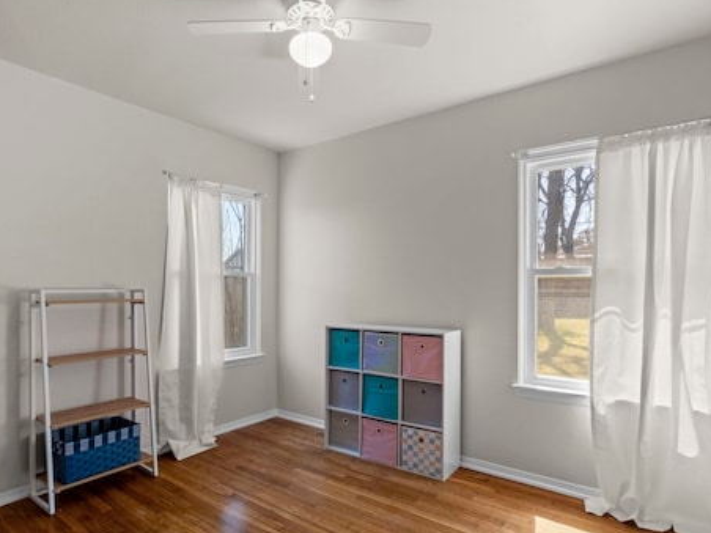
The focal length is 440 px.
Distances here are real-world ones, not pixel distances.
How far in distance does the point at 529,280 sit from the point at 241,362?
8.12 ft

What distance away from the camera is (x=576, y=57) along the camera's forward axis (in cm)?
271

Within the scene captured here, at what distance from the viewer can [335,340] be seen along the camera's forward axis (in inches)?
141

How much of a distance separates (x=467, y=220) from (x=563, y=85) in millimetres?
1004

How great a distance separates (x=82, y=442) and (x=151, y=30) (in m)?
2.37

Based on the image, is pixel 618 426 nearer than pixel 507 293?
Yes

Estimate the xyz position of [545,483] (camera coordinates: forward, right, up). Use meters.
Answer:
(2.93, 1.19, -1.39)

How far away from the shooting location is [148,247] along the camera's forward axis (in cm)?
322

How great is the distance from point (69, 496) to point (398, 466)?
2.15 metres

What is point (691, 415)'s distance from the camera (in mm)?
2446

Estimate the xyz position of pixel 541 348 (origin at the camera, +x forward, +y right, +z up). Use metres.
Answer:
(3.06, 1.21, -0.55)

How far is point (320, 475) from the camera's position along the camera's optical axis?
3.01 m

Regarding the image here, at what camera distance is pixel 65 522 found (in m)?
2.25

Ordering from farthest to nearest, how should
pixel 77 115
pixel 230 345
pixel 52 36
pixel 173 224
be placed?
pixel 230 345 → pixel 173 224 → pixel 77 115 → pixel 52 36

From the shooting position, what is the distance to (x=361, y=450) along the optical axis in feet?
11.0

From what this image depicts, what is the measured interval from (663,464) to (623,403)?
338 millimetres

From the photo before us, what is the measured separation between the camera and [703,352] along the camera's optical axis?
244cm

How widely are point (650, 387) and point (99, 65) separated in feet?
11.9

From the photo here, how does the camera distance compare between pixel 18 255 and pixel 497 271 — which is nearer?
pixel 18 255

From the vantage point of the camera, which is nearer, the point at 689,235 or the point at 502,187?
the point at 689,235

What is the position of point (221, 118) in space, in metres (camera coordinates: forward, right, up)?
(3.46, -1.08, 1.17)

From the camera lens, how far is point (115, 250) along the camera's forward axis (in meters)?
3.02

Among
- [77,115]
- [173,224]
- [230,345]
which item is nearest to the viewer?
[77,115]
